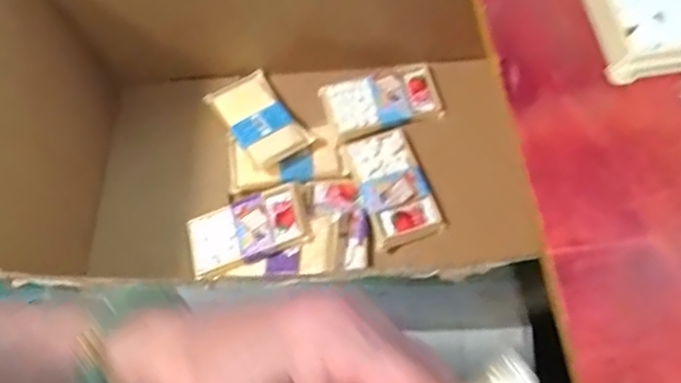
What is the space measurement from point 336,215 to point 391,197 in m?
0.063

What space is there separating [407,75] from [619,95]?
1.446ft

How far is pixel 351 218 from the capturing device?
2.214ft

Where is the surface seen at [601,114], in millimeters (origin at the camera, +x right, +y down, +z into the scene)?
(129, -38, 301)

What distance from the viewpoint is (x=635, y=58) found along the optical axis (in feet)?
0.992

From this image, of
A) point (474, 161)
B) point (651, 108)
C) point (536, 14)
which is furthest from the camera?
point (474, 161)

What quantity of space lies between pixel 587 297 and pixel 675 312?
36mm

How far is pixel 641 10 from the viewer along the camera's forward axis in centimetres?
31.3

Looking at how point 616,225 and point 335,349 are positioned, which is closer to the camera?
point 335,349

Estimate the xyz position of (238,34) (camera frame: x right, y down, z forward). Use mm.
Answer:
(-123, -187, 728)

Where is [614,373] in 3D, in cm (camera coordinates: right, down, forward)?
(11.1, 7.4, 24.6)

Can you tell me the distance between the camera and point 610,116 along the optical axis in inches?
11.81

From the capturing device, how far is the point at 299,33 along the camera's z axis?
2.351 feet

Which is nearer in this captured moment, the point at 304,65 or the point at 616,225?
the point at 616,225

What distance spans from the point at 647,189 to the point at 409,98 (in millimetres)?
460

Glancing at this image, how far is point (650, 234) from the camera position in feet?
0.886

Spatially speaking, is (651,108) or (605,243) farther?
(651,108)

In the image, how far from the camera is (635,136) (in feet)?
0.961

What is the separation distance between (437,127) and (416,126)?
24 millimetres

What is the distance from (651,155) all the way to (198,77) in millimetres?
599

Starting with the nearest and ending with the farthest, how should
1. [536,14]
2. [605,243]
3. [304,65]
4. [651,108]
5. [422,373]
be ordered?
1. [422,373]
2. [605,243]
3. [651,108]
4. [536,14]
5. [304,65]

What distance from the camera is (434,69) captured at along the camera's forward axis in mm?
736

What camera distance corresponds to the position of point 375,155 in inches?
27.26
